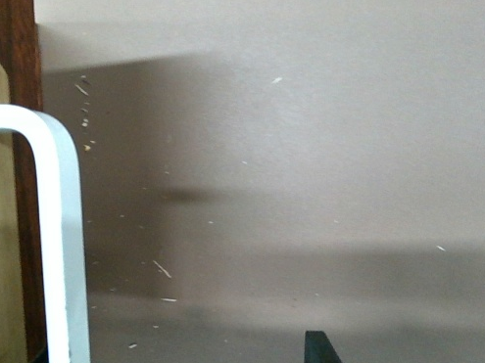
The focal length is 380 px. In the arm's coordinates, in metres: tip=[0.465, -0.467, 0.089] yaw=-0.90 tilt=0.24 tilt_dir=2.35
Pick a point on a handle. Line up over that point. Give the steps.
Handle: at (64, 257)
Where the gripper would land: (237, 277)
Offset right in the image ≈ -0.024 m
Offset up in the image ≈ 0.051 m
Image right, in the arm's axes = (cos(yaw), sin(yaw)) = (cos(-0.90), sin(-0.90)) = (0.622, -0.783)
Image up, in the arm's axes = (-sin(yaw), cos(yaw)) = (0.783, 0.622)
Move = offset right × image right + offset up × image up = -0.024 × (0.622, -0.783) + 0.051 × (0.783, 0.622) = (0.025, 0.051) m
Target = tip + move = (0.465, -0.467) + (0.025, 0.051) = (0.490, -0.416) m
Length of the move = √(0.025² + 0.051²) = 0.057 m
Lined up already (within 0.02 m)? 0.057 ≥ 0.02, so no
